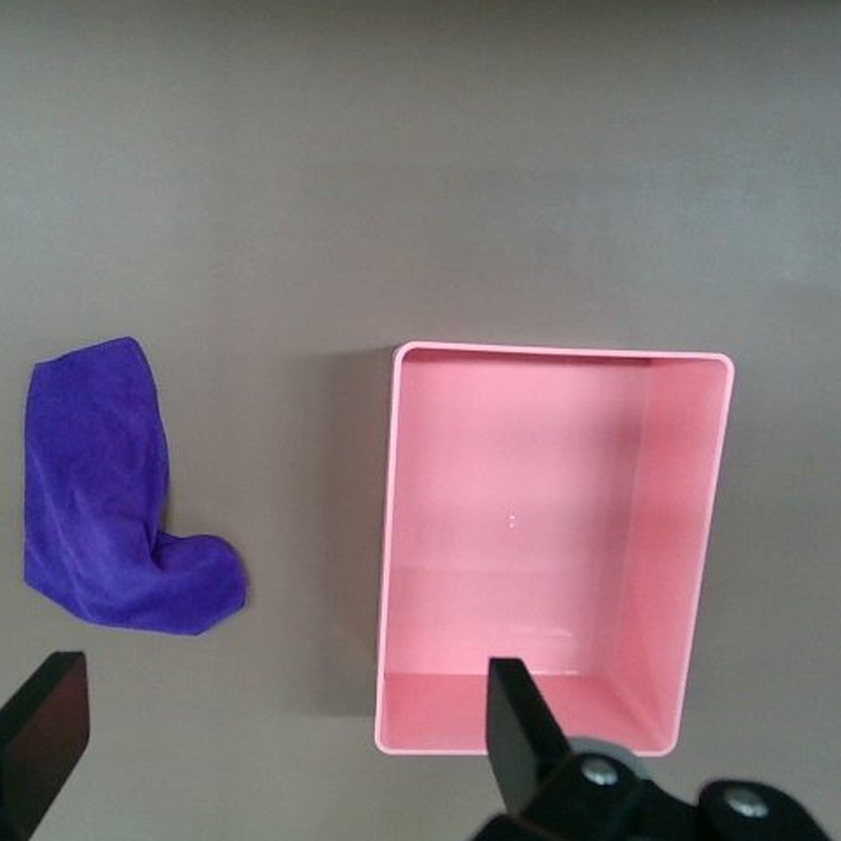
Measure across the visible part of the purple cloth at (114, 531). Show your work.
Actual size ≈ 25.0 cm
Edges: (37, 365), (159, 629)
Size in pixels = √((159 − 37)² + (629 − 365)²) = 291 px
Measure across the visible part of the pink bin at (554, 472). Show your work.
Actual size ≈ 24.9 cm
Edges: (386, 544), (702, 561)
Size in pixels = √((702 − 386)² + (561 − 544)²) = 316 px
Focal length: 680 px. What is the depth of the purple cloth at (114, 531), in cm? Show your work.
Depth = focal length × actual size / size in pixels = 680 × 25.0 / 291 = 58.4 cm
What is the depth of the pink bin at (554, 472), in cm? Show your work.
Depth = focal length × actual size / size in pixels = 680 × 24.9 / 316 = 53.6 cm
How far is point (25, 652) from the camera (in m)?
0.609
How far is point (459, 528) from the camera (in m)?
0.593
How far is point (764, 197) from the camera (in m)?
0.548
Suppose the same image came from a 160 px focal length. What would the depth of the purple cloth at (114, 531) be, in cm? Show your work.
Depth = focal length × actual size / size in pixels = 160 × 25.0 / 291 = 13.7 cm
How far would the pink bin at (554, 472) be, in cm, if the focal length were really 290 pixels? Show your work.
Depth = focal length × actual size / size in pixels = 290 × 24.9 / 316 = 22.9 cm
